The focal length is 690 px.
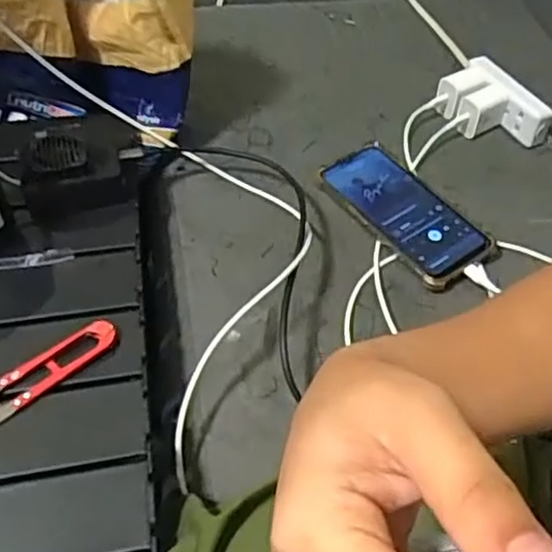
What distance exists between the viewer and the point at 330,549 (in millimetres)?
159

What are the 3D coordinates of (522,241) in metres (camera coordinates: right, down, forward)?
(0.223, -0.031, 0.613)

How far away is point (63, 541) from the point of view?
0.415m

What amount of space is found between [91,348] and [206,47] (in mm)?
423

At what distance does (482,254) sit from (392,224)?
3.24 inches

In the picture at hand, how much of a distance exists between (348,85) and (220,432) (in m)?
0.426

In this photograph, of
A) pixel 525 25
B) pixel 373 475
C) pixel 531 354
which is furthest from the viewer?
pixel 525 25

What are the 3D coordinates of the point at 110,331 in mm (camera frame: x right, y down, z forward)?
(-115, 38, 492)

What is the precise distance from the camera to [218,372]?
524 mm

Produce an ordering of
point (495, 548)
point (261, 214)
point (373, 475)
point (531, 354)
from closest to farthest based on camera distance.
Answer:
point (495, 548)
point (373, 475)
point (531, 354)
point (261, 214)

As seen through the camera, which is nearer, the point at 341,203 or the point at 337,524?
the point at 337,524

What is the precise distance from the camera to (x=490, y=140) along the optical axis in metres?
0.704

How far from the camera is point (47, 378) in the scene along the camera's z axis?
18.59 inches

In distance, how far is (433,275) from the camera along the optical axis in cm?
56.6

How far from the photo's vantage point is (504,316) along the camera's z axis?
29.4 centimetres

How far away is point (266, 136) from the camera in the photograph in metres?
0.689

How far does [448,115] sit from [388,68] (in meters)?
0.107

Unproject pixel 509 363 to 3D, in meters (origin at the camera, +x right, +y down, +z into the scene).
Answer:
(0.093, 0.035, 0.273)

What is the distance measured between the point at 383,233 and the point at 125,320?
0.235 m

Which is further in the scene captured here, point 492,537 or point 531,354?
point 531,354

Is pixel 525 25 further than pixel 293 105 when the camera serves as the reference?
Yes

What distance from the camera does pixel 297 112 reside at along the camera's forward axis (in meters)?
0.704

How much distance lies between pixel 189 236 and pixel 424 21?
1.521 feet
